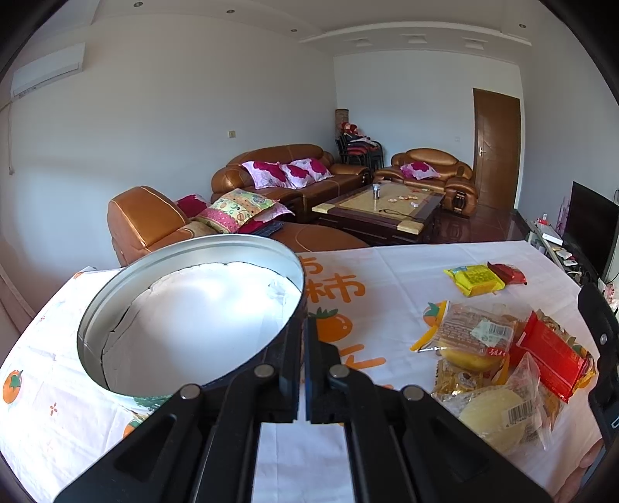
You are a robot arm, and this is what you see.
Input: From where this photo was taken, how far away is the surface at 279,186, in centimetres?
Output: 229.4 cm.
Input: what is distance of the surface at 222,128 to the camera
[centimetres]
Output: 231.3 cm.
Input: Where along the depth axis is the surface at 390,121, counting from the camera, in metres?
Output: 3.408 m.
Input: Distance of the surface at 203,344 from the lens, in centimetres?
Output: 23.0 cm.
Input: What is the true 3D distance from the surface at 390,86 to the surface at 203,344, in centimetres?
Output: 458.5 cm.
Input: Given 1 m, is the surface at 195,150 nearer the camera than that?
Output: Nope.
